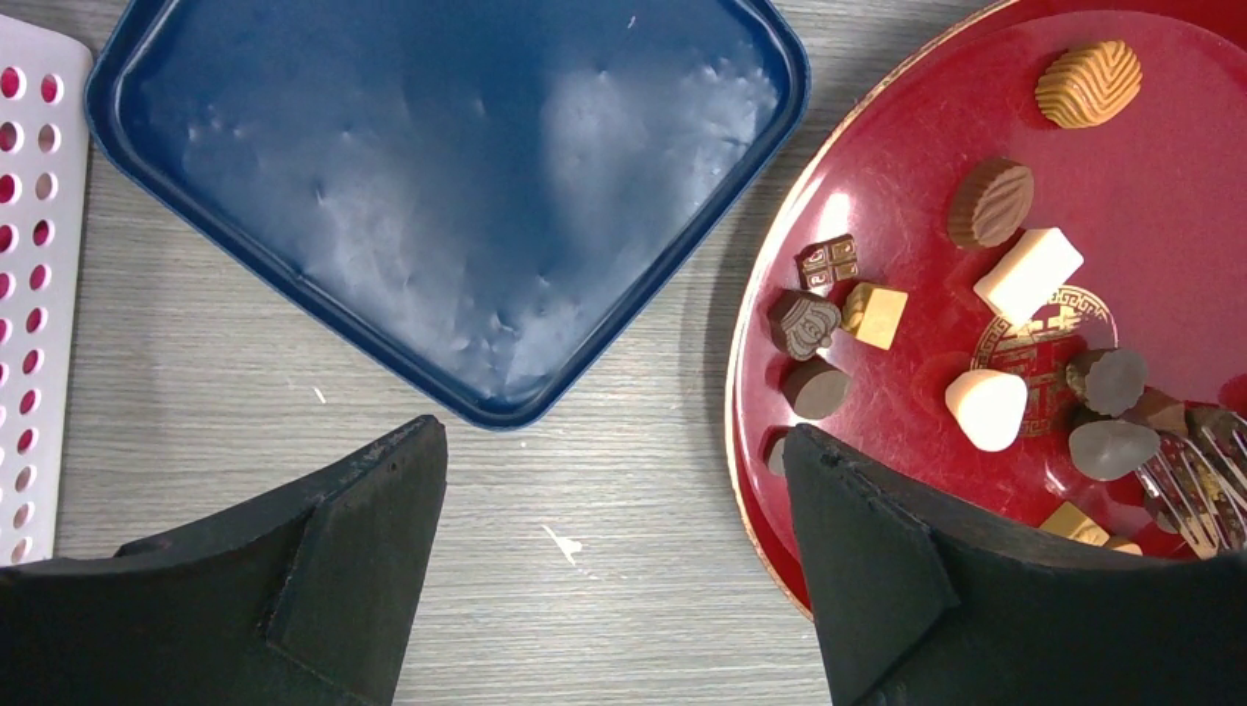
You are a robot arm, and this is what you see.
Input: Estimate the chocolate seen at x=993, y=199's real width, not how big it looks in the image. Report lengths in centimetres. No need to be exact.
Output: 3
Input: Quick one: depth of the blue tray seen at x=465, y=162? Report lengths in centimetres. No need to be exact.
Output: 23
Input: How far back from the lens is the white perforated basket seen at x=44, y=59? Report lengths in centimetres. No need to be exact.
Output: 19
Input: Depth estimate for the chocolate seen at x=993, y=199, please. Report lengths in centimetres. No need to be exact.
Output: 24
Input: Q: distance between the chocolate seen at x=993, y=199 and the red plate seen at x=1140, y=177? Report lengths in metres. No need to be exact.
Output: 0.08
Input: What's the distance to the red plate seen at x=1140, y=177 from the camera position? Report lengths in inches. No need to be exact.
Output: 10
